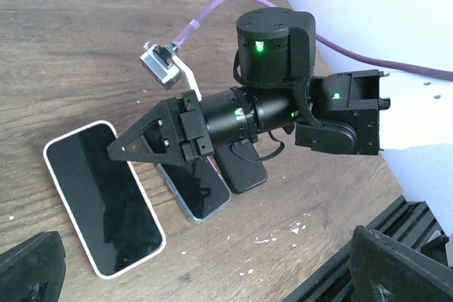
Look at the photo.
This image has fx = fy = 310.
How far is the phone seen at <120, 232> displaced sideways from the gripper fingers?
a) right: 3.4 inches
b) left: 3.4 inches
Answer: b)
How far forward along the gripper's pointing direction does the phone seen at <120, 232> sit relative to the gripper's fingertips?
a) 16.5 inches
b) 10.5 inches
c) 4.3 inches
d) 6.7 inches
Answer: d)
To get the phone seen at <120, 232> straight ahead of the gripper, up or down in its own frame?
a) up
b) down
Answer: b)
